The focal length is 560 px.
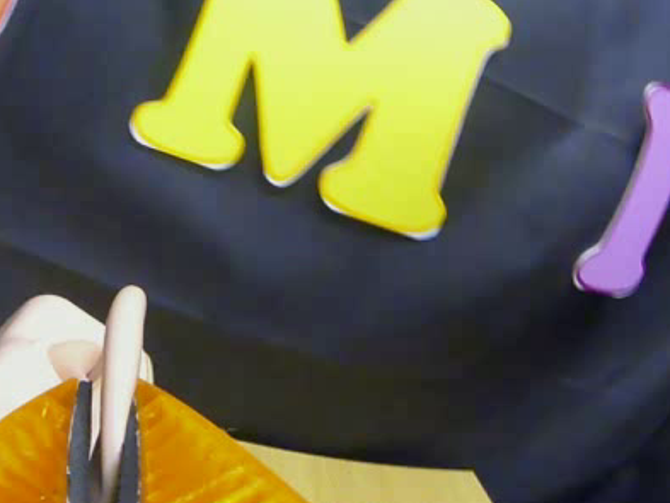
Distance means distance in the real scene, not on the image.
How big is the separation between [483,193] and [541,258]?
0.118 metres

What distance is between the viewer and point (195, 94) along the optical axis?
447mm

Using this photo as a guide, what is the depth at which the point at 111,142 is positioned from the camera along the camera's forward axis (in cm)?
44.1

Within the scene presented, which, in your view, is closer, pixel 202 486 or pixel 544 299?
pixel 202 486

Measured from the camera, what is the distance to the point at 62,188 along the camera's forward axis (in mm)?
443

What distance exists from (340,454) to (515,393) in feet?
0.744

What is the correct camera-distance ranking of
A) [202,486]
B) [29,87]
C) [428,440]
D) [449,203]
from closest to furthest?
[202,486]
[29,87]
[449,203]
[428,440]

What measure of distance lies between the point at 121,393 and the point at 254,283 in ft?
1.261

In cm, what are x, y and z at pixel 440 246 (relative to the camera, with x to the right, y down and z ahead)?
(10.8, -0.2, 54.2)

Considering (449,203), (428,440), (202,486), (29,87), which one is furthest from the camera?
(428,440)

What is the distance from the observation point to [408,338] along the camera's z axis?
1.854 feet

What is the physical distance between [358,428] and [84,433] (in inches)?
21.02

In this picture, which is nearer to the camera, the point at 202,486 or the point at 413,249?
the point at 202,486

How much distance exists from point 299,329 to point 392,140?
222mm

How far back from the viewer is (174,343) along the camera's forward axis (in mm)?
513

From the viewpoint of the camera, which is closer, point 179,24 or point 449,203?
point 179,24

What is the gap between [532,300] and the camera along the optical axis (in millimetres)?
593

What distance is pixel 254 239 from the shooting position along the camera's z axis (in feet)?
1.626

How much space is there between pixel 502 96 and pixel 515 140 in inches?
2.05

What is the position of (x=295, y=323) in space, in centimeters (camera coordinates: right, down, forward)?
(-3.5, 7.9, 53.0)

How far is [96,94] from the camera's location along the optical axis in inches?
16.82

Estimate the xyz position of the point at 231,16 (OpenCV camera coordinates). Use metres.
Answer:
(-0.082, -0.237, 0.436)

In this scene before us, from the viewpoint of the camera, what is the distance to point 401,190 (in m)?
0.515
